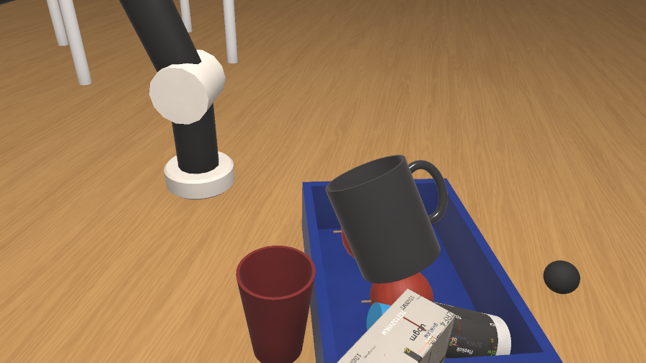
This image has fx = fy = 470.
**Could you figure out which of the ball at (562, 276) and the cup at (279, 314) is farther away?**
ball

**Under 990 millimeters from the camera, the mug at (388, 217)? Reply YES or NO.**
YES.

**Quick one: point (516, 99) or point (443, 253), which is farther out from the camera?**
point (516, 99)

**Distance of point (271, 283) from the lens? [millimeters] Roughly is fine. Digits only.**
477

**How do point (294, 322) and point (329, 148) compare, which is closer to the camera?**
point (294, 322)

**Along the viewing direction, how far away is point (331, 194)? [millimeters] Roughly is fine. Digits only.**
463

**Give me the depth of point (337, 305). [millimeters] Roughly is fine. Digits only.**
534

**Could you work out the distance between the mug at (388, 217) and point (516, 99)? [millimeters] Roughly is fine. Digits only.**
823

